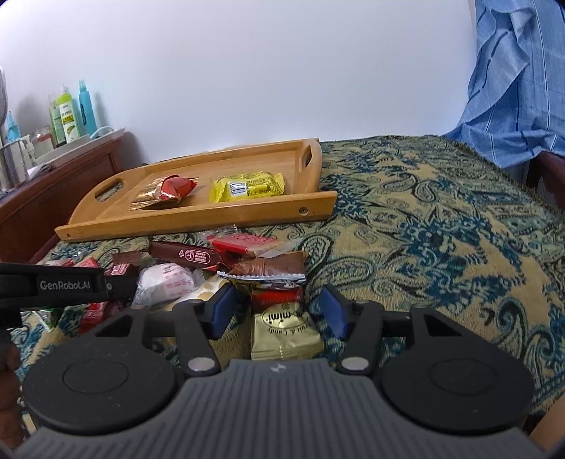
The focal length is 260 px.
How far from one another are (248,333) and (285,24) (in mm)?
658

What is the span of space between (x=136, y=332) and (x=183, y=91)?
0.700 metres

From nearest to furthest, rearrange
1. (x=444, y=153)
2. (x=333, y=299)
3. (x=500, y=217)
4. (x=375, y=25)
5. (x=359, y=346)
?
(x=359, y=346) < (x=333, y=299) < (x=500, y=217) < (x=444, y=153) < (x=375, y=25)

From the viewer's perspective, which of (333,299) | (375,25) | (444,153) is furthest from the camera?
(375,25)

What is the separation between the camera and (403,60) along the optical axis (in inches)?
20.46

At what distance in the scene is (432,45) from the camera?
48.2 centimetres

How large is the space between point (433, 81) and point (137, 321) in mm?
767

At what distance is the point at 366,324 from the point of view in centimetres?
7.7

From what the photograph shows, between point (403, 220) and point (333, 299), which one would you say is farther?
point (403, 220)

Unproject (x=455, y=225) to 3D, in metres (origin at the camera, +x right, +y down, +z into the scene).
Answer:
(0.167, 0.000, 0.212)

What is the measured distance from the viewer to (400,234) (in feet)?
0.700

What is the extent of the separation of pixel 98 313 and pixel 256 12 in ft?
2.243

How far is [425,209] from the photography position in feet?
0.792

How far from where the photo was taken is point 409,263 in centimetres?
18.1

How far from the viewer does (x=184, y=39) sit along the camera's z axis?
1.738 feet

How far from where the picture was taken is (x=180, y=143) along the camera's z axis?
683mm

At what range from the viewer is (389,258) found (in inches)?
7.41

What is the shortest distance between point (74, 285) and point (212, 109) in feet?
2.065

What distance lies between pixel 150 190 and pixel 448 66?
29.51 inches

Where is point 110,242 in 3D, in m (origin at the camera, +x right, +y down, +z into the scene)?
(-0.208, 0.021, 0.275)

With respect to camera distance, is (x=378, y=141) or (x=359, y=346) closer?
(x=359, y=346)

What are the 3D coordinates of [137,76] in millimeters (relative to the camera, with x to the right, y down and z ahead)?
(-407, -425, 581)

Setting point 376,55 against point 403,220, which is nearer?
point 403,220
